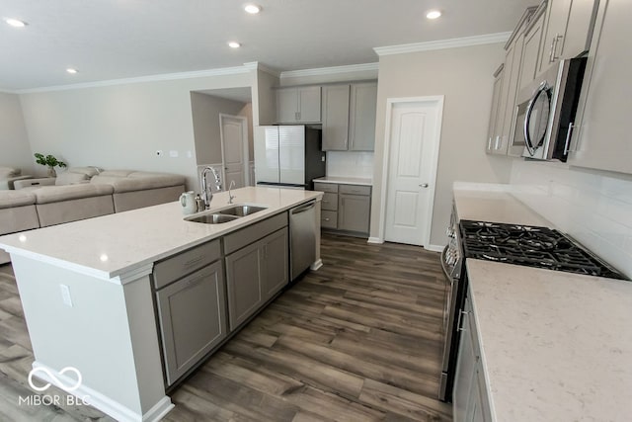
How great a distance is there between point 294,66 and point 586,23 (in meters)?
4.15

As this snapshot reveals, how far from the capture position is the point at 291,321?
2461 millimetres

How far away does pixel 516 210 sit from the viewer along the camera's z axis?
8.21ft

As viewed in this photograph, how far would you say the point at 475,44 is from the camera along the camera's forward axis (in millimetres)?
3383

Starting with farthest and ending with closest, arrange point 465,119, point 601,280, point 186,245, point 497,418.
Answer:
point 465,119
point 186,245
point 601,280
point 497,418

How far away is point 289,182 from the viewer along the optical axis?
15.3 feet

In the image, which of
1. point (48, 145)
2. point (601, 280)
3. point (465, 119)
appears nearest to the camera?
point (601, 280)

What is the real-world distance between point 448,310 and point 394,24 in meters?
2.85

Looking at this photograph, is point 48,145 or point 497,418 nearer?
point 497,418

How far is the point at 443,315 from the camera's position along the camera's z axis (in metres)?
2.43

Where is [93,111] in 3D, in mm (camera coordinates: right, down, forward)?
(-4963, -2223, 6418)

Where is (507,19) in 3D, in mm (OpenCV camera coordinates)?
(1883, -1888, 2838)

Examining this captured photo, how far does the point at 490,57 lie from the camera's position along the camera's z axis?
3.36 metres

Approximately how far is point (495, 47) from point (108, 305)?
4.32 m

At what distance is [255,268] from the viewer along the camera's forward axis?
2.33 meters

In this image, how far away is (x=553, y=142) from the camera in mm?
1083

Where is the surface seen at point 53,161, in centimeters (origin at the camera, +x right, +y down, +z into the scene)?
(-644, -121, 707)

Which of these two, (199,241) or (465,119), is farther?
(465,119)

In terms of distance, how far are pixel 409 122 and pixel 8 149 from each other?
9.46 meters

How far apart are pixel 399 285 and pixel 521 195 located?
5.00 feet

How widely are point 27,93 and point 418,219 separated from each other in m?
9.61

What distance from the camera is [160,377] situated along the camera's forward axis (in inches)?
62.4

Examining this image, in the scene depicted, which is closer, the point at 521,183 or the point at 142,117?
the point at 521,183
